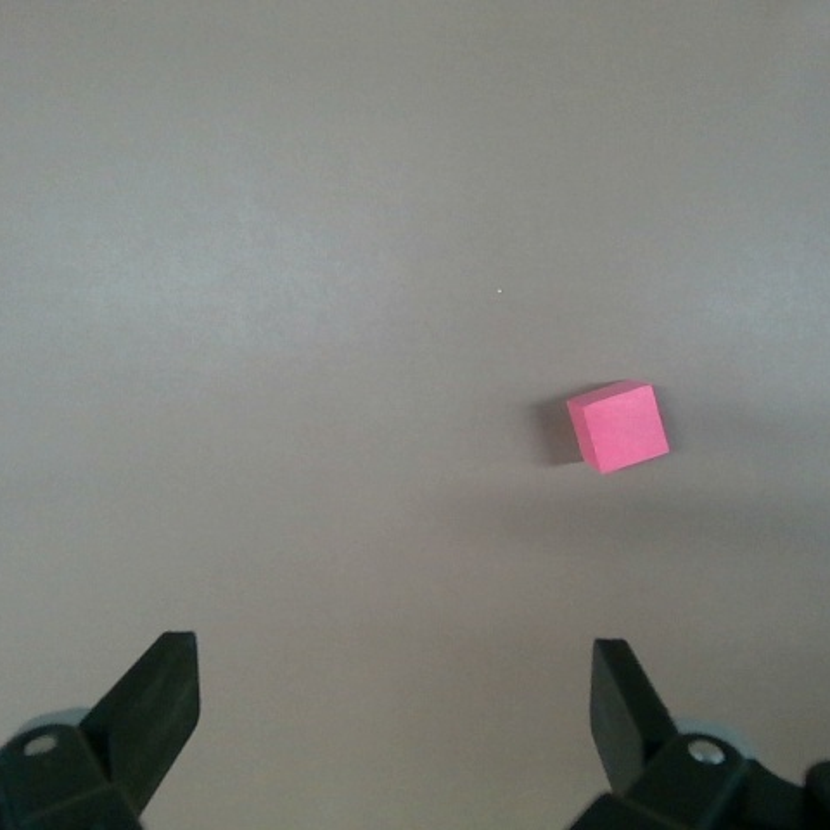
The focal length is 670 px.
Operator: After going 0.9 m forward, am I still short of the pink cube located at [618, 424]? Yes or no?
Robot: no
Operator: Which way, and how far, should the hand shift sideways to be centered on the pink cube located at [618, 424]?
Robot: 0.157 m right to line up with the pink cube located at [618, 424].
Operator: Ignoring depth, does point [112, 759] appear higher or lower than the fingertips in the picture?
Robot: In the picture, point [112, 759] appears lower than the fingertips.
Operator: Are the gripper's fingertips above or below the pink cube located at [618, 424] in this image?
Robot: In the image, the gripper's fingertips are below the pink cube located at [618, 424].
